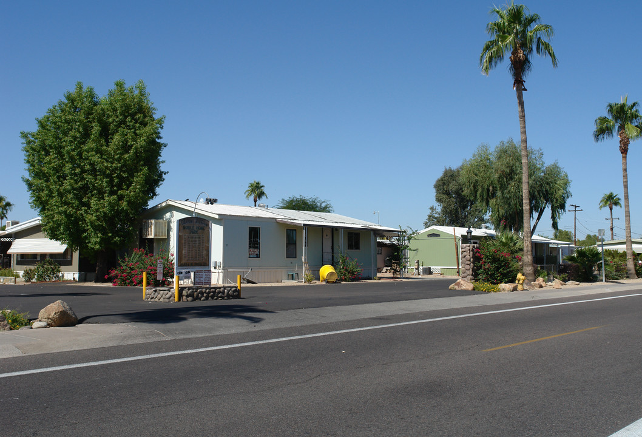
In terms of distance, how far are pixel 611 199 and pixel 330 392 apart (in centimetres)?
7902

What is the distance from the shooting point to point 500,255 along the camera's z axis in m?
24.4

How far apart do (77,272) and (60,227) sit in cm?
481

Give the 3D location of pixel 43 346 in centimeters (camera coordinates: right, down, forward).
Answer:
(-474, 219, 868)

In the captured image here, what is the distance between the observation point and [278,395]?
5910 mm

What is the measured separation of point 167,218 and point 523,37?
21.0m

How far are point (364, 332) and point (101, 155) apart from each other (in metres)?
21.7

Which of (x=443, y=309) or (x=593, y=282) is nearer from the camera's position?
(x=443, y=309)

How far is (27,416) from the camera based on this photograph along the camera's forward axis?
5098mm

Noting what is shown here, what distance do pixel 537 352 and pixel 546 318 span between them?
515 cm

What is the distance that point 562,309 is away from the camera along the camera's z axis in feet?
52.0

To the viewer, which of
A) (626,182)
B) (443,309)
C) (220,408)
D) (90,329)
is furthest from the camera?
(626,182)

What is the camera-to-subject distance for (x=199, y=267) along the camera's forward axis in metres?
18.2

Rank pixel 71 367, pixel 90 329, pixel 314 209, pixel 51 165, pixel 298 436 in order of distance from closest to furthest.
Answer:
1. pixel 298 436
2. pixel 71 367
3. pixel 90 329
4. pixel 51 165
5. pixel 314 209

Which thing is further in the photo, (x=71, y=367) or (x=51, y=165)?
(x=51, y=165)

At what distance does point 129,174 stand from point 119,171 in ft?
1.79

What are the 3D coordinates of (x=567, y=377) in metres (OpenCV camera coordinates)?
(3.30, 2.13, 6.81)

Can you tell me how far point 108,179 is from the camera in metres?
27.2

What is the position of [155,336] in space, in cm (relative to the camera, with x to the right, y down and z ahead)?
(-330, 234, 1010)

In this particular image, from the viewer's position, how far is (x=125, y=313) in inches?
512

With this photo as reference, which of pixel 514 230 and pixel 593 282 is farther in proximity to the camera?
pixel 514 230

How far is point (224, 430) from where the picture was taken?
4715 millimetres

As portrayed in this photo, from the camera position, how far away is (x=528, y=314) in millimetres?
14266
